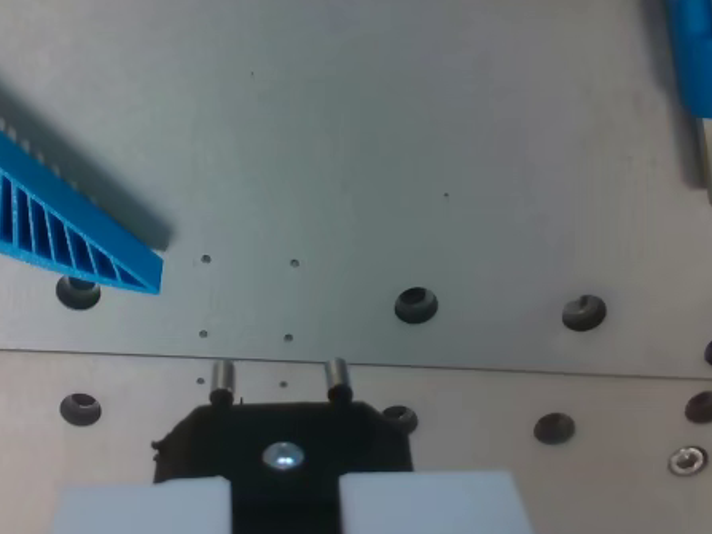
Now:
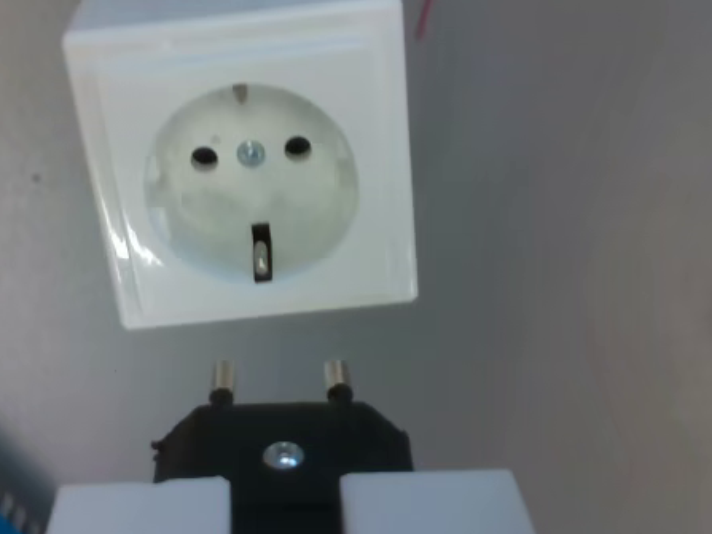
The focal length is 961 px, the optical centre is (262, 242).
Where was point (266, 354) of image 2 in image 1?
out of view
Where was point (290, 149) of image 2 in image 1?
out of view
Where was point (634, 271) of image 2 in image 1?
out of view
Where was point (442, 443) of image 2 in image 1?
[311, 16]
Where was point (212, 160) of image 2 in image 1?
out of view
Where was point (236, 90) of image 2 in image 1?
out of view
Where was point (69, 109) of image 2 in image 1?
out of view
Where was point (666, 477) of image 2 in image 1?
[491, 15]
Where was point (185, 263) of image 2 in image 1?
out of view
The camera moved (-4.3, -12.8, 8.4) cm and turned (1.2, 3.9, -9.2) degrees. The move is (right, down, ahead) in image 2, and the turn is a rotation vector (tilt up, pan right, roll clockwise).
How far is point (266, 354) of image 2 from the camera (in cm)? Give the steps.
In image 1: out of view, so can't triangulate
Estimated depth ≈ 25.4 cm
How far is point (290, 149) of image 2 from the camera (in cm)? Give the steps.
In image 1: out of view, so can't triangulate
Estimated depth ≈ 19.5 cm
